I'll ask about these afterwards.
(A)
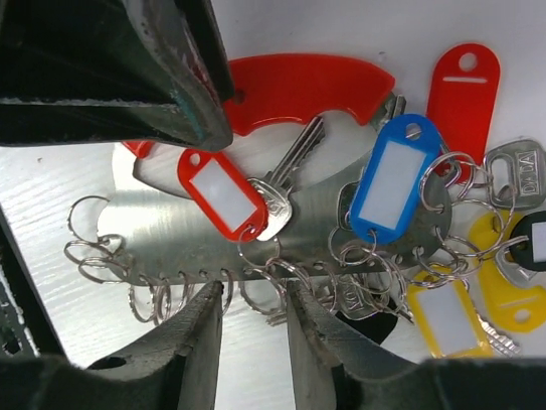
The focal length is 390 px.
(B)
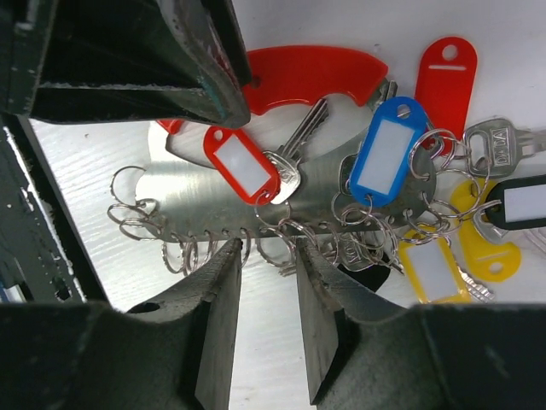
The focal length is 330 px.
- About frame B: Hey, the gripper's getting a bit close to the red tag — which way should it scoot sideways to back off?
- Left
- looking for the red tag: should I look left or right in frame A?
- Right
